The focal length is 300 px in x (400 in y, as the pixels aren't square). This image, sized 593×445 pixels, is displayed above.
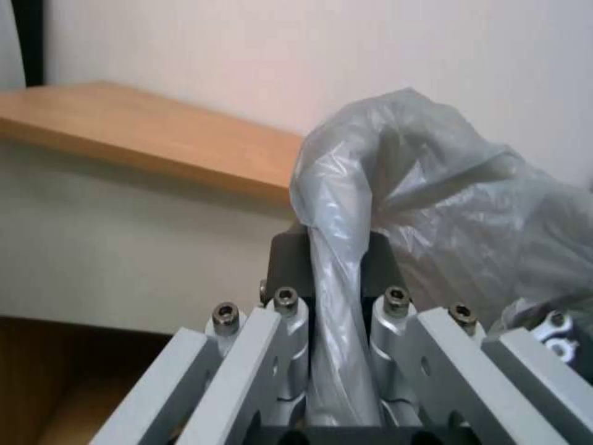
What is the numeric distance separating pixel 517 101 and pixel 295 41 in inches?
20.39

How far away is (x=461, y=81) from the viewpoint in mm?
640

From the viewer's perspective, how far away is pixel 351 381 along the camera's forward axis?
9.4cm

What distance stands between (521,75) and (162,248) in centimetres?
77.3

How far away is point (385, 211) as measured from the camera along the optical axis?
0.465 feet

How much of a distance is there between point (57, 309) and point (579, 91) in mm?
1021

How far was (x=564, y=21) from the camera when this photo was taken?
2.110 ft

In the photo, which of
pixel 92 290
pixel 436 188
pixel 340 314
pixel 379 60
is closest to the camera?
pixel 340 314

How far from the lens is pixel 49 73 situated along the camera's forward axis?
1.640 ft

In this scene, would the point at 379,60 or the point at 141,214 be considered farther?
the point at 379,60

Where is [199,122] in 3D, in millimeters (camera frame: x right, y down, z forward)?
(-143, -110, 441)

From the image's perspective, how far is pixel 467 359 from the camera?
0.234 feet

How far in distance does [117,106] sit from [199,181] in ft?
0.63

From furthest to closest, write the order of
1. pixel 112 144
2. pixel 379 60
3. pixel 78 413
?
pixel 379 60 > pixel 78 413 > pixel 112 144

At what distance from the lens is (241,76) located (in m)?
0.56

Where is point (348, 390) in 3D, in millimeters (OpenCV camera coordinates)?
(16, 39, 94)

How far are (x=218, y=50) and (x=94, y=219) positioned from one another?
13.94 inches

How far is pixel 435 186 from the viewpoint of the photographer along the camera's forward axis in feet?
0.43

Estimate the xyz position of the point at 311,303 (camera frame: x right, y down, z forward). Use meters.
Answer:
(0.005, 0.021, 0.103)

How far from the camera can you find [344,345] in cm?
9.7

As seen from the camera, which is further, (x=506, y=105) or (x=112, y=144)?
(x=506, y=105)

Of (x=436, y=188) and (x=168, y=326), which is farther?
(x=168, y=326)

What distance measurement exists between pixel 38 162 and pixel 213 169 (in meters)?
0.14
